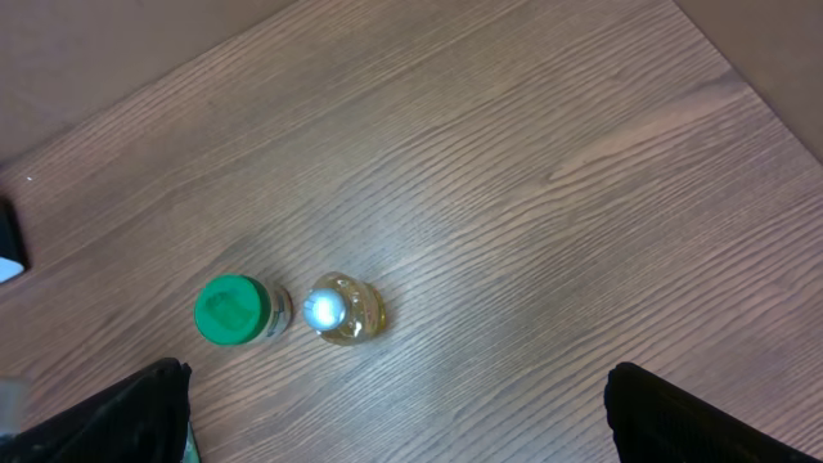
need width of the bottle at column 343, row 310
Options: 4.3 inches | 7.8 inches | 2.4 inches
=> 2.4 inches
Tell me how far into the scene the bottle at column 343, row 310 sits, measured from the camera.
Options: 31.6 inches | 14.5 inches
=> 14.5 inches
